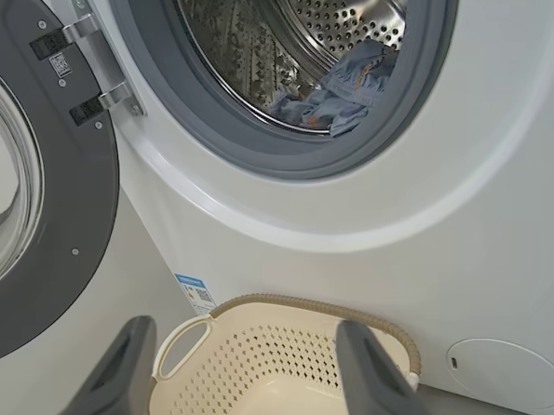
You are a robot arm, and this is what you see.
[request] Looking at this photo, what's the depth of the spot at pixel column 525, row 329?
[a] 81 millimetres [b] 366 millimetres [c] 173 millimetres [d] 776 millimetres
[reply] b
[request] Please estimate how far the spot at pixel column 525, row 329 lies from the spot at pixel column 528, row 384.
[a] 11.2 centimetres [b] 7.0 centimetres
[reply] b
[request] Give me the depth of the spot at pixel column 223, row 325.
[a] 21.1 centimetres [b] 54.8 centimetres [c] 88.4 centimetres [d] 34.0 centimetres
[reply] b
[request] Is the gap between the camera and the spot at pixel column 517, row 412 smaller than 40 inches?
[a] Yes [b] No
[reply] a
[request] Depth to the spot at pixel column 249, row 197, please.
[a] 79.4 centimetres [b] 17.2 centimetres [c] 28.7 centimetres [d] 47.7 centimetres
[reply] d
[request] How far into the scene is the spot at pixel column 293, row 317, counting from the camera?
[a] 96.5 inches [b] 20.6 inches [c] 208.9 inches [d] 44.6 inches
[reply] b
